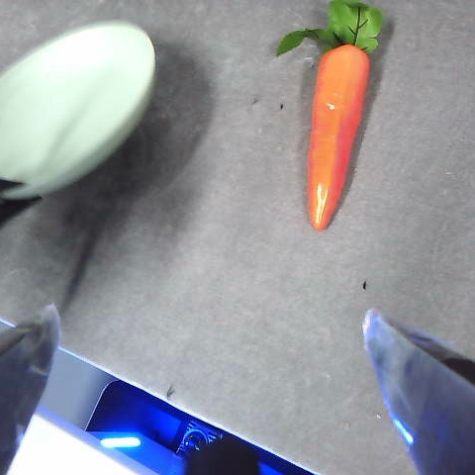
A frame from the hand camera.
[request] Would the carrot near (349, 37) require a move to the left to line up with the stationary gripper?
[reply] yes
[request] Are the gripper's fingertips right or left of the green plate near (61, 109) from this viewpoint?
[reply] right
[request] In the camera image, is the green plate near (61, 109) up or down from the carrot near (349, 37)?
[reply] down
